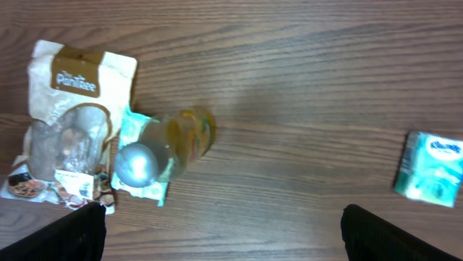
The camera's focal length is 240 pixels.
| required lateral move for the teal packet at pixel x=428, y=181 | right |
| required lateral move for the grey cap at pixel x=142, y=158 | left |
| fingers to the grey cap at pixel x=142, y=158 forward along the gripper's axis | 5.8 centimeters |
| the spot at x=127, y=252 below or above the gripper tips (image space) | below |
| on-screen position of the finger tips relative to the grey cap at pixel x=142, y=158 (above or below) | below |
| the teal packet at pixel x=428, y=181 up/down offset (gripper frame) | down 8.8 centimeters |
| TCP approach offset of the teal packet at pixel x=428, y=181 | 14.0 centimeters |
